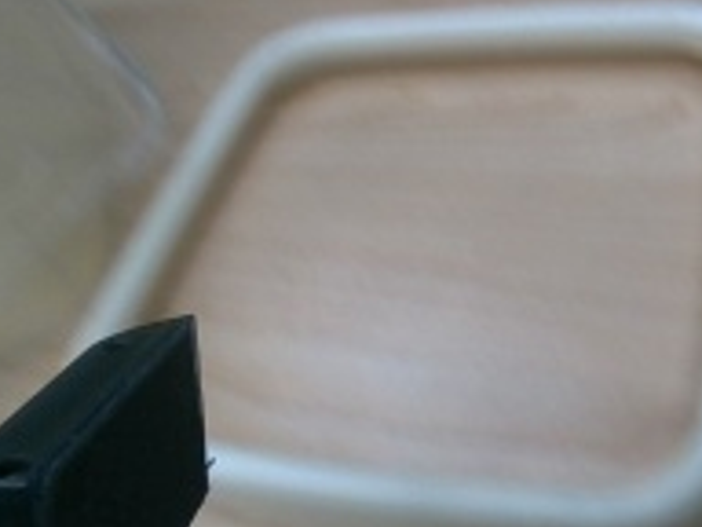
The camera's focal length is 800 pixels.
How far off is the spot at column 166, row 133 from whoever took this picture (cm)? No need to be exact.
approx. 29cm

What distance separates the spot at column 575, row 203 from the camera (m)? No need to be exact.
approx. 0.21m

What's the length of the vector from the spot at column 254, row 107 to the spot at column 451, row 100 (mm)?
approx. 72mm

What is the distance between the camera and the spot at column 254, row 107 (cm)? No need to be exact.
approx. 28cm

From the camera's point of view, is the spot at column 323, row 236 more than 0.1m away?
yes

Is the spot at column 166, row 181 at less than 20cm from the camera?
no

